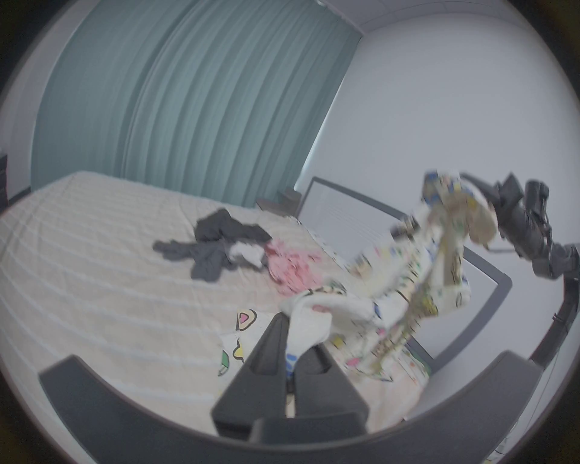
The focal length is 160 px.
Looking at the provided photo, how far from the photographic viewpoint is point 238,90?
1026mm

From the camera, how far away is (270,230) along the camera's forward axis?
2.872 ft

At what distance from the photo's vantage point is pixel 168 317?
29.2cm

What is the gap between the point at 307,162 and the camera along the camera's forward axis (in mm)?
1589

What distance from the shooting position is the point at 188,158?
1.15 m

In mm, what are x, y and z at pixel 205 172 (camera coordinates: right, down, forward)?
(-762, -537, 1268)

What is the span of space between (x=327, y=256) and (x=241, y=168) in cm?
116.4

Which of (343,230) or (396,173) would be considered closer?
(396,173)

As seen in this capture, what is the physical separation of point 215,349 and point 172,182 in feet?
4.76

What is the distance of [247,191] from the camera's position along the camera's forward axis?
5.137 ft

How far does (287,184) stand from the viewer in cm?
171.8

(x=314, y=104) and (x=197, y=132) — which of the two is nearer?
(x=197, y=132)

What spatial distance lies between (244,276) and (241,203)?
45.87 inches

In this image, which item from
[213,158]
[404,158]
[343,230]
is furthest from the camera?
[213,158]

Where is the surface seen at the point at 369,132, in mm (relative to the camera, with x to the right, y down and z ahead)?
(578, -718, 937)

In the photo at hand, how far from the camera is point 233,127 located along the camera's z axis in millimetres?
1178

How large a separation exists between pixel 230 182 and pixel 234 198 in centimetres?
16.1

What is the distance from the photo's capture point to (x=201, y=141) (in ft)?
3.70

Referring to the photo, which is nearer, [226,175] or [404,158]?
[404,158]

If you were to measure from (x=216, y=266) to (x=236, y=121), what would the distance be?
1.30 metres

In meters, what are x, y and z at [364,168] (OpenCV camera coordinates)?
(0.504, -0.426, 0.949)

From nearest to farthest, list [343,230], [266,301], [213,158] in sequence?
[266,301], [343,230], [213,158]

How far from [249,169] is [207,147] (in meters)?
0.43
